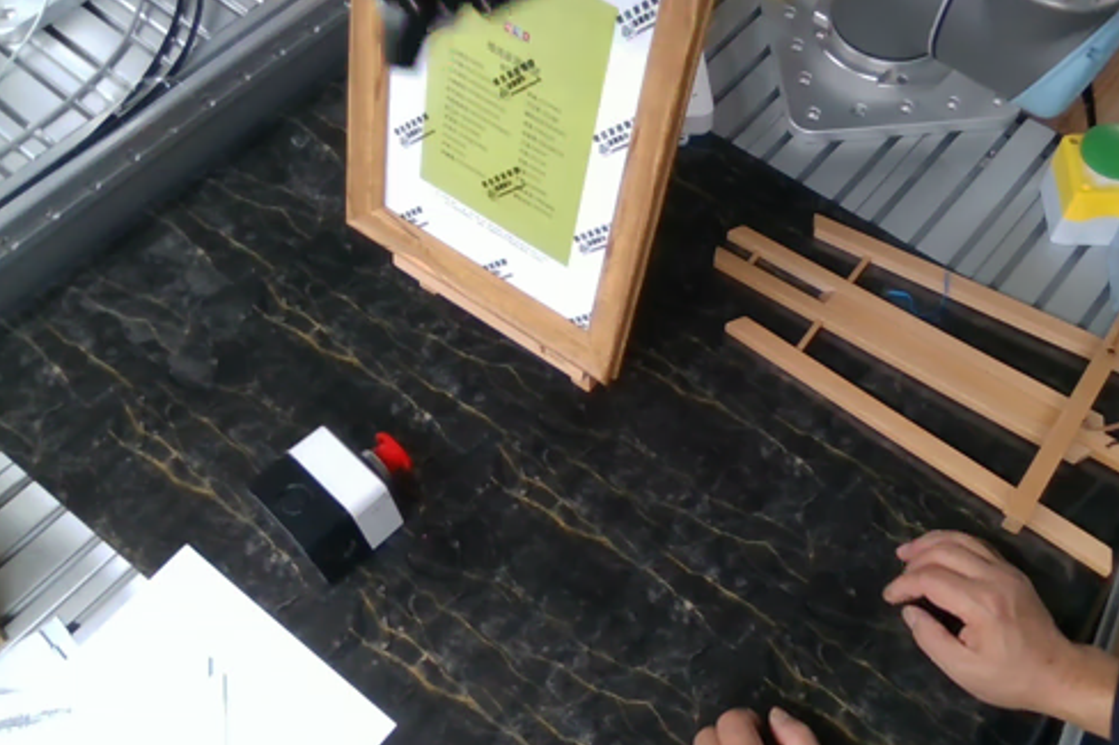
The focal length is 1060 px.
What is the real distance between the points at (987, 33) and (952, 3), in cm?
4.0
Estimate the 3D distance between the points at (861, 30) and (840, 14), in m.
0.030
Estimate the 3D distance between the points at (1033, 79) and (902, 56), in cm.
14.0
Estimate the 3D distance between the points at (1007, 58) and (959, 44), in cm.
4.5
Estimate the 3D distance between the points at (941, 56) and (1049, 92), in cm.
10.5
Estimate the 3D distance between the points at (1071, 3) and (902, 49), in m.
0.177
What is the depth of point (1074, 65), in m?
0.863
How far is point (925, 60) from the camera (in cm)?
99.8
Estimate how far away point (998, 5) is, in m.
0.871
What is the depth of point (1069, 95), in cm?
88.2
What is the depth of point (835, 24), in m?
1.008
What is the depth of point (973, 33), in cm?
90.0
